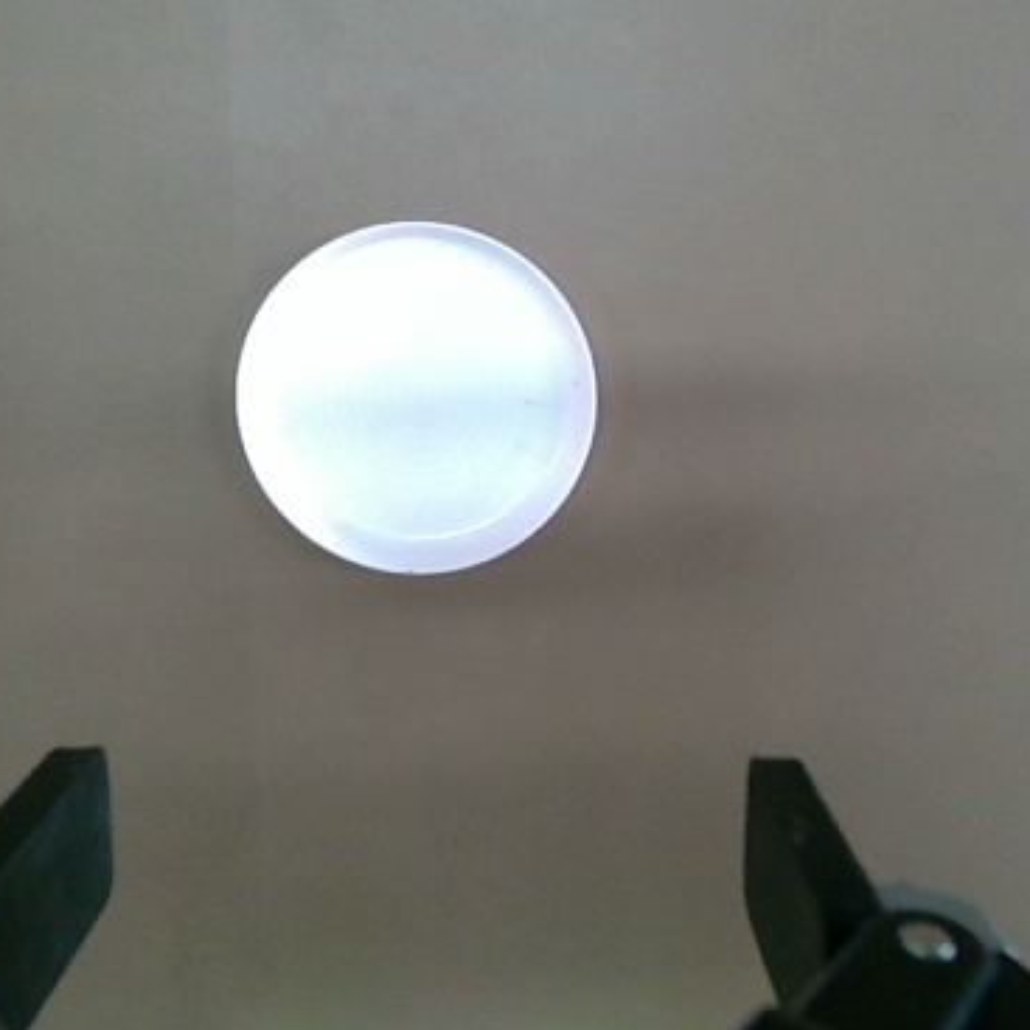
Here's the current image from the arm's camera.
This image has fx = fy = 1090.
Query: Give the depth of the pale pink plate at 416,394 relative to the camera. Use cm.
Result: 57.6 centimeters.
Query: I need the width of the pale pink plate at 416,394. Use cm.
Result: 18.7 centimeters.
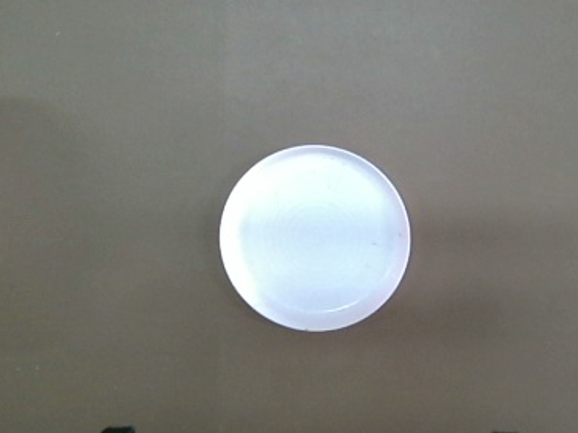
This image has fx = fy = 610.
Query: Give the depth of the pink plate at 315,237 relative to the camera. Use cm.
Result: 60.3 centimeters.
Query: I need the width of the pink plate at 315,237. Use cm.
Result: 18.7 centimeters.
